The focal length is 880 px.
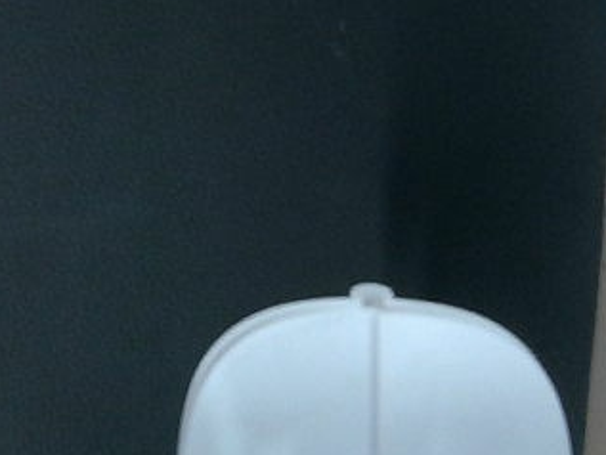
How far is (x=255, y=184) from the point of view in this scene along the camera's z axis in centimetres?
20.8

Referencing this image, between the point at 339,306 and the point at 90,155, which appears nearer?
the point at 339,306

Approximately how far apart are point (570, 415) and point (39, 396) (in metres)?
0.134

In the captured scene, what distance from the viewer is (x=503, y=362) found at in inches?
5.28

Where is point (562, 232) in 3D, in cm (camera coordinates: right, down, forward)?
(6.3, 0.1, 21.4)

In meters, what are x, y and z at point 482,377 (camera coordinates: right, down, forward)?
(0.027, 0.022, 0.133)

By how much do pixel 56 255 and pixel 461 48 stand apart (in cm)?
10.7

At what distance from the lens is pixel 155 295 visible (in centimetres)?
21.4

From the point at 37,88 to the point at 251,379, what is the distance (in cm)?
10.3

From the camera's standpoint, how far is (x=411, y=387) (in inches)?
5.21

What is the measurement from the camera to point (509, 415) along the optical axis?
0.440 feet

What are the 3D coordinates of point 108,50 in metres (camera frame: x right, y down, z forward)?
(-0.045, -0.040, 0.200)

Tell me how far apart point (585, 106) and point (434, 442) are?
0.106 metres

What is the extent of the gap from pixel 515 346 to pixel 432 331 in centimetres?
1.3

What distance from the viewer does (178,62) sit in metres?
0.201

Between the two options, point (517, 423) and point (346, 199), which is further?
point (346, 199)

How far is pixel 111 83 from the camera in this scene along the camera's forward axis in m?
0.202

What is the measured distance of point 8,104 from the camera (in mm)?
203

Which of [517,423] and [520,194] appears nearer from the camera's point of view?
[517,423]

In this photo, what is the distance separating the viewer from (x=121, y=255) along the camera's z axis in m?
0.212

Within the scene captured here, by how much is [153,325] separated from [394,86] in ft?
0.268
